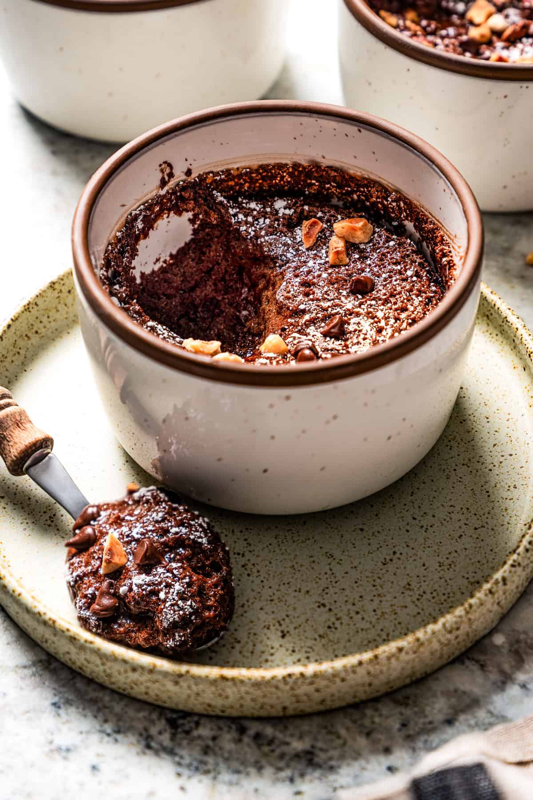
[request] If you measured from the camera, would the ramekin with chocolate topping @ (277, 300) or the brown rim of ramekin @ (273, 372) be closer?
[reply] the brown rim of ramekin
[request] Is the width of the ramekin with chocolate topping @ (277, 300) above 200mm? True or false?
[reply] false
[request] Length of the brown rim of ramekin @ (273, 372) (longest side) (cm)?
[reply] 9.1cm
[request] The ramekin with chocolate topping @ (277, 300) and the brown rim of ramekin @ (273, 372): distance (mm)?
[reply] 58mm
